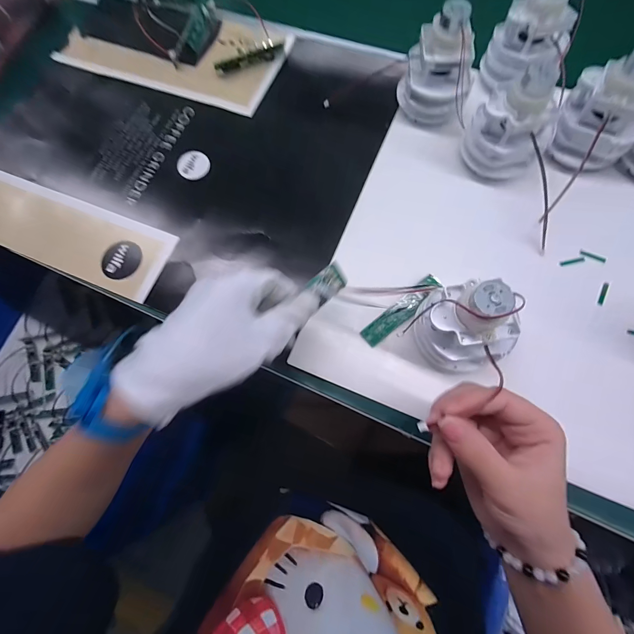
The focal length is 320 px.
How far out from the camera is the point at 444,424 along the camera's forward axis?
17.3 cm

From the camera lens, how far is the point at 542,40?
304mm

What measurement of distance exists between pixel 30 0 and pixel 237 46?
29.4 cm

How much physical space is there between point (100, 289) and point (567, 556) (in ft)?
1.354

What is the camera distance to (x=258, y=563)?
240 mm

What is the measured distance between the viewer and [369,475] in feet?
1.316

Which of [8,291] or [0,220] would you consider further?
[8,291]

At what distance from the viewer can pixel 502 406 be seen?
0.590 ft

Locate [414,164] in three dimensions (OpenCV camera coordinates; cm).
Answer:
(10.7, -16.7, 34.9)

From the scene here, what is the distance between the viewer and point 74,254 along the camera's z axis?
0.327 meters

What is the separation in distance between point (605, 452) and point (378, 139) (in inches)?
16.45

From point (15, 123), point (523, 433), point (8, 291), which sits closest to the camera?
point (523, 433)

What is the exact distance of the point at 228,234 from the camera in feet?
1.057

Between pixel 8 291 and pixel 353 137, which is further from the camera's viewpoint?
pixel 8 291

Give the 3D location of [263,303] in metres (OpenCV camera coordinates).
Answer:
(-0.036, -0.009, 0.212)

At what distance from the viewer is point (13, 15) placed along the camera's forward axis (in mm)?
414

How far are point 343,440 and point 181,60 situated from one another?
0.516 metres

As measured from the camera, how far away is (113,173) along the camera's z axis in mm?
347

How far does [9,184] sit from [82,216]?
9.9 centimetres

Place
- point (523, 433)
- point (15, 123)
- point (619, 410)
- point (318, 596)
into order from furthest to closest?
point (15, 123) > point (619, 410) > point (318, 596) > point (523, 433)

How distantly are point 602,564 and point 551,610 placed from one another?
394 millimetres

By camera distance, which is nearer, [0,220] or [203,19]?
[0,220]

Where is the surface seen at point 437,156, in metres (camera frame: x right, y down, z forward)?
(0.129, -0.172, 0.342)
